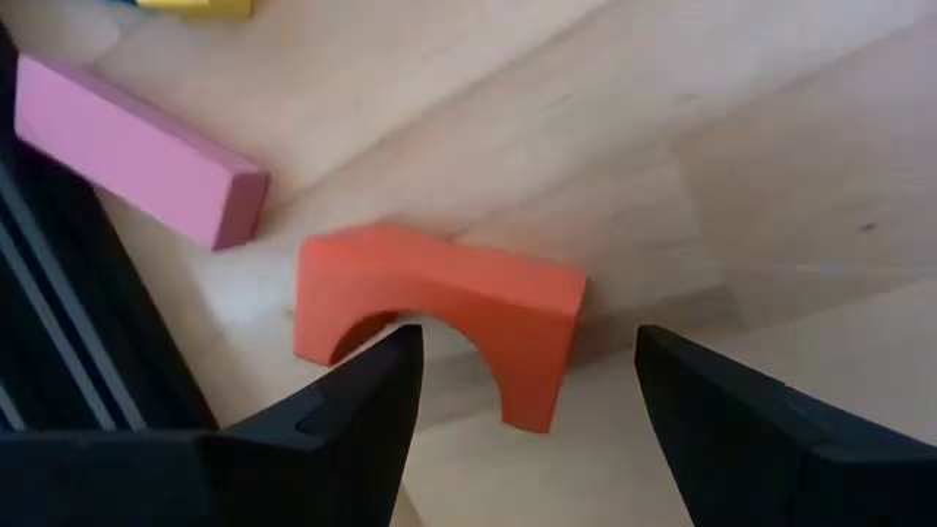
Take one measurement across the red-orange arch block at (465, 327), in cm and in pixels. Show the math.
Real size ≈ 6.3 cm
Endpoints: (297, 283), (569, 354)
Size in pixels = sqrt((569 - 297)^2 + (354 - 283)^2) = 281 px
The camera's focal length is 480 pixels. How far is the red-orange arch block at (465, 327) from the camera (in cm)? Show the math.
Distance from the camera = focal length * real size / size in pixels = 480 * 6.3 / 281 = 10.8 cm
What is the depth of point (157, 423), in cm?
14.8
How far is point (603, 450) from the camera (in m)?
0.12
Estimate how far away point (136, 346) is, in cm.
15.1
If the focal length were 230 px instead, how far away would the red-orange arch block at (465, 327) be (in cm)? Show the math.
Distance from the camera = focal length * real size / size in pixels = 230 * 6.3 / 281 = 5.2 cm
